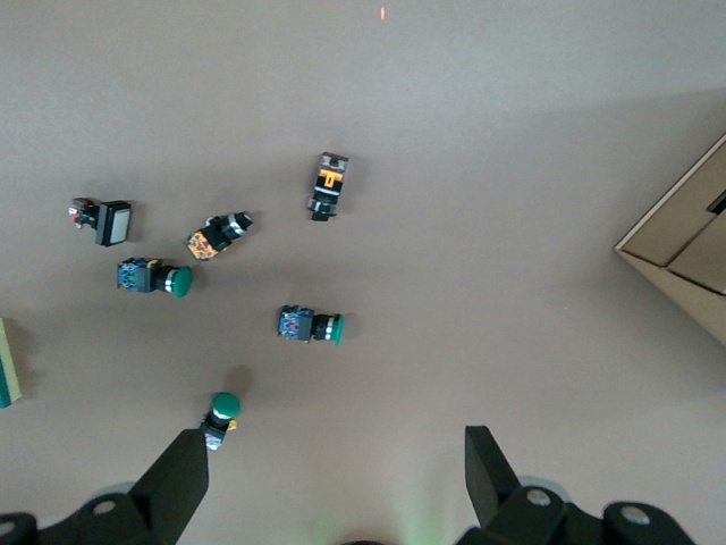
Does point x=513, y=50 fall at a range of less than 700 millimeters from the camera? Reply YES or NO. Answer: YES
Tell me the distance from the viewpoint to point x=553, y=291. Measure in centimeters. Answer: 56
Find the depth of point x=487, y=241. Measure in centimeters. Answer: 54
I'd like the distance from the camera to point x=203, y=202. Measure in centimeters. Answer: 52
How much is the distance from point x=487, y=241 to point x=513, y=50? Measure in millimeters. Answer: 213
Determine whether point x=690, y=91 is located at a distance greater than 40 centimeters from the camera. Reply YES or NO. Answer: YES
